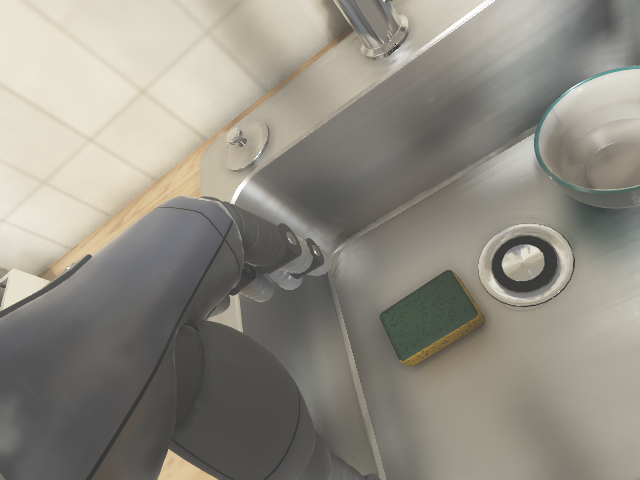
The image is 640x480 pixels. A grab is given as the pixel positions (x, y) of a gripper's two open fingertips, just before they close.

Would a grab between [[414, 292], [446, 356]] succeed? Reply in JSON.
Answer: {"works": true}

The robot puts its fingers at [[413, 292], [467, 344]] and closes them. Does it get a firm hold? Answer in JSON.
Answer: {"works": true}

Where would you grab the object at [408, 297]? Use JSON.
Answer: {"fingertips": [[416, 287], [454, 355]]}

